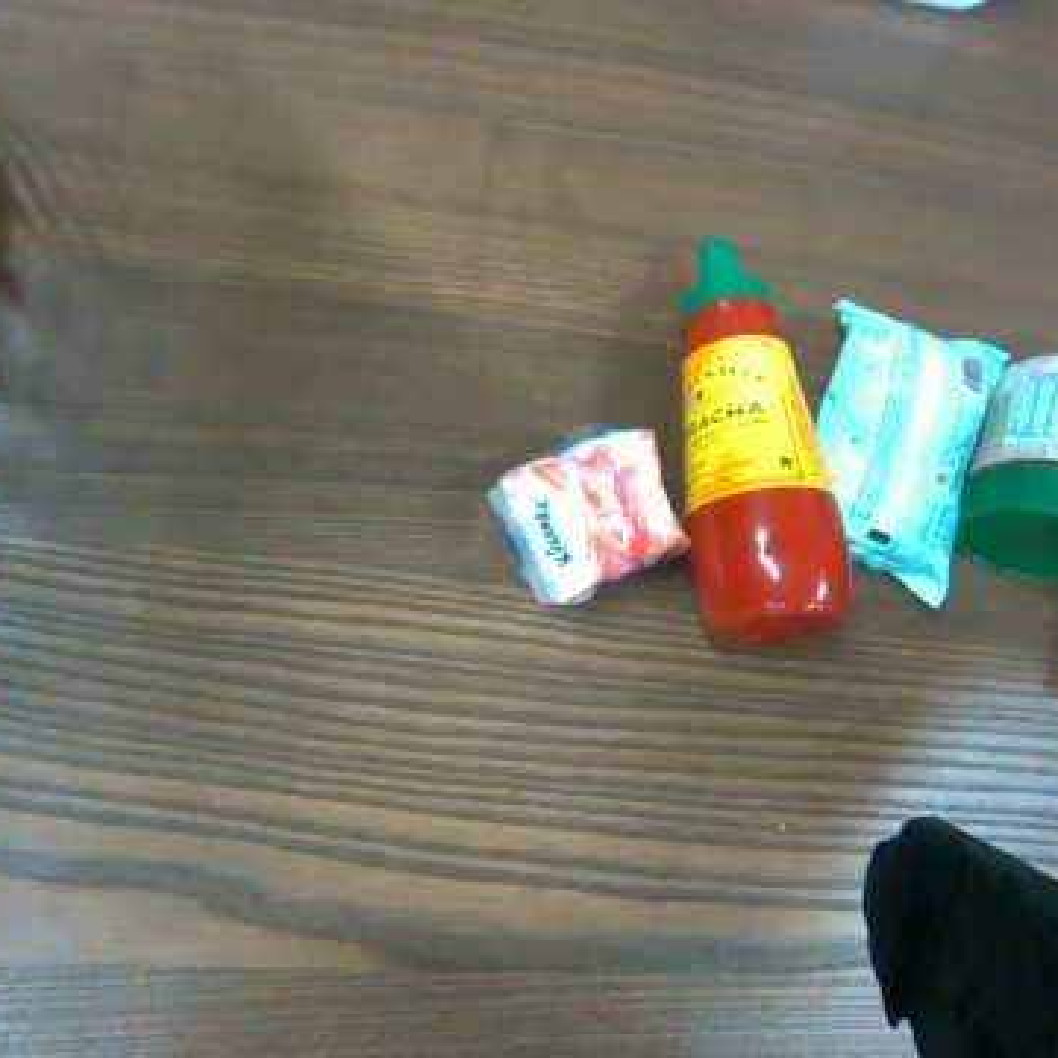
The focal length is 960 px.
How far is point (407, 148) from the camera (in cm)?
43.9
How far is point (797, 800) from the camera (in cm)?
40.0
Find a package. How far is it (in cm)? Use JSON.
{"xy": [912, 380], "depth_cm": 42.7}
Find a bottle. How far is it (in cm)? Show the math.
Location: (762, 504)
Opposite edges: (686, 444), (815, 435)
Apparent size = √((815 - 686)² + (444 - 435)²) = 129 px
Real size ≈ 5.0 cm
Depth = focal length · real size / apparent size = 960 · 5.0 / 129 = 37.2 cm
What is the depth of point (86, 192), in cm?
40.5
